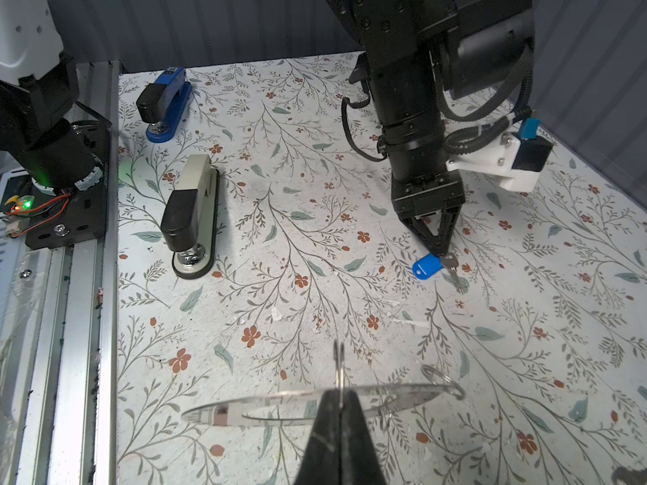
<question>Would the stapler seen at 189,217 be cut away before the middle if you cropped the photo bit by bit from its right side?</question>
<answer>no</answer>
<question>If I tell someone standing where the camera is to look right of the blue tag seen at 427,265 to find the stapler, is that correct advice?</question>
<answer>no</answer>
